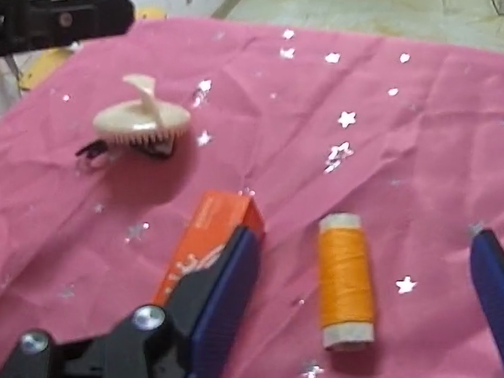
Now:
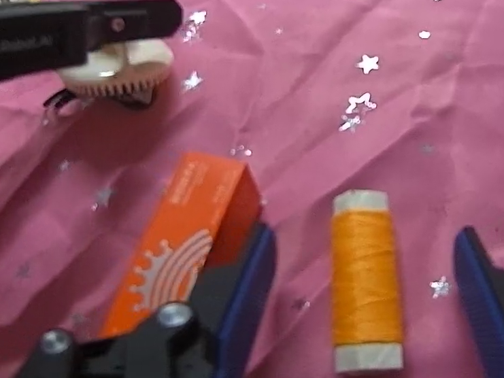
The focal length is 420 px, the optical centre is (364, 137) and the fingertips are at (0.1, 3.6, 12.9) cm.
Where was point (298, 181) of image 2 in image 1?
[292, 213]
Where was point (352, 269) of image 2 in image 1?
[333, 269]
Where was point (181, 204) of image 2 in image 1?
[203, 229]
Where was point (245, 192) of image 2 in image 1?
[252, 217]
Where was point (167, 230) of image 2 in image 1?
[192, 249]
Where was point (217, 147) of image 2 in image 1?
[228, 189]
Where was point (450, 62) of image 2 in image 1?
[414, 112]
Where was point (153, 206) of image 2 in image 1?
[178, 236]
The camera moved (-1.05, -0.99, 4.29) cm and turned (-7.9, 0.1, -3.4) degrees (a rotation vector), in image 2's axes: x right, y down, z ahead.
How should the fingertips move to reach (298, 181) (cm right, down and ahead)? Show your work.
Same point in image 1: (292, 213)
Lens distortion: small
Corrected for the turn = (292, 213) rotated by (7.9, -0.1, 3.4) degrees = (290, 150)
Disparity in y = 150 - 181 = -31 px
Pixels from centre = 150 - 137 = 13 px
Depth = (focal length · move down - pixels from centre · move ahead) / disparity = (420 · (-0.99) - 13 · 4.29) / (-31) = (-415.8 - 55.77) / (-31) = -471.57 / (-31) = 15.2 cm
Right of the camera = (x - centre x) · depth / focal length = (298 - 364) · 15.2 / 420 = -2.4 cm
Down from the camera = (y - centre y) · depth / focal length = (181 - 137) · 15.2 / 420 = 1.6 cm
From the fingertips = (right, down, depth) - fingertips = (-2.4, 1.6, 15.2) - (0.1, 3.6, 12.9) = (-2.5, -2.0, 2.3) cm
Between the fingers? no
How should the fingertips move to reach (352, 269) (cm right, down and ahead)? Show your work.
Same point in image 1: (333, 269)
Lens distortion: small
Corrected for the turn = (333, 269) rotated by (7.9, -0.1, 3.4) degrees = (327, 206)
Disparity in y = 206 - 269 = -63 px
Pixels from centre = 206 - 137 = 69 px
Depth = (focal length · move down - pixels from centre · move ahead) / disparity = (420 · (-0.99) - 69 · 4.29) / (-63) = (-415.8 - 296.01) / (-63) = -711.81 / (-63) = 11.3 cm
Right of the camera ≈ -0.3 cm
Down from the camera ≈ 3.7 cm
From the fingertips = (right, down, depth) - fingertips = (-0.3, 3.7, 11.3) - (0.1, 3.6, 12.9) = (-0.4, 0.1, -1.6) cm
Between the fingers? yes
